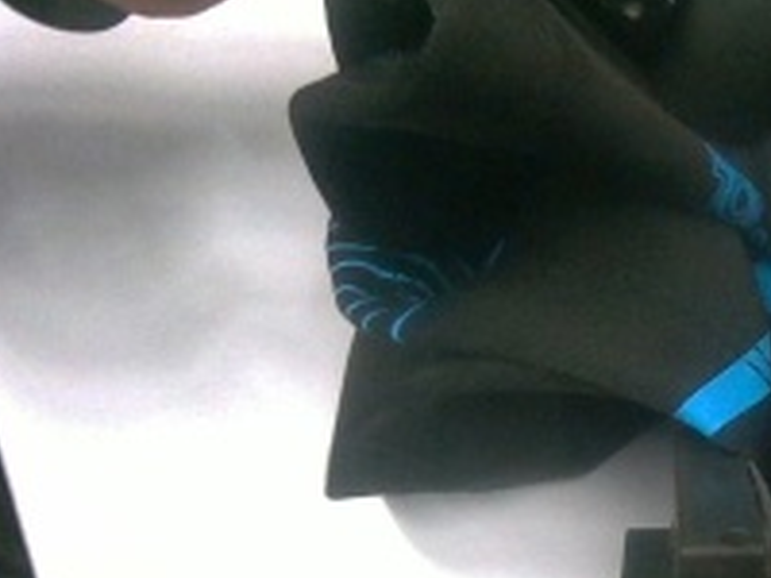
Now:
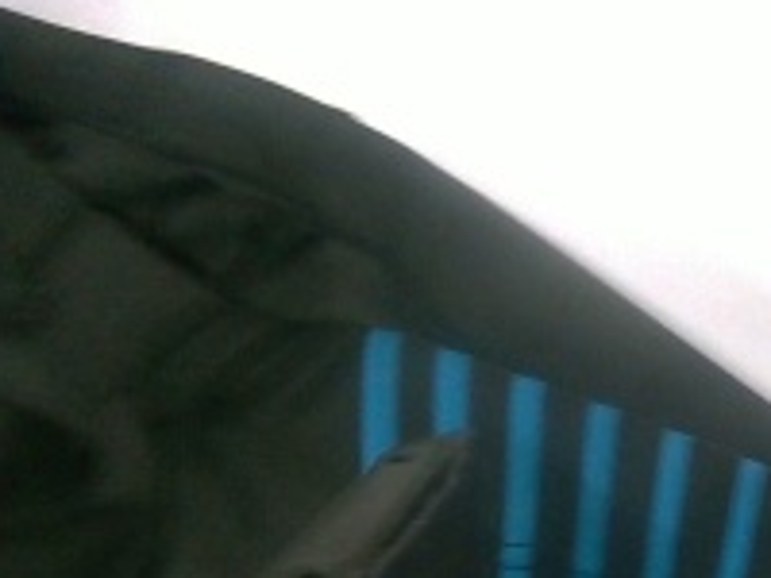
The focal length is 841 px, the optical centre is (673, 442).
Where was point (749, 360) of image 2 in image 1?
out of view
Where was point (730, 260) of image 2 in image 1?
out of view
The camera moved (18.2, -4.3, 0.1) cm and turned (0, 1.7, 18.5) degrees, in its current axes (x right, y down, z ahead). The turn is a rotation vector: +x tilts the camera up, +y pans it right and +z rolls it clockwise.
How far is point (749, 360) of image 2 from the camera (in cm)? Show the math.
Match in image 1: out of view, so can't triangulate
Estimated depth ~ 15.0 cm
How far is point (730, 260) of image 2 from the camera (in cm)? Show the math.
Match in image 1: out of view, so can't triangulate
Estimated depth ~ 16.3 cm
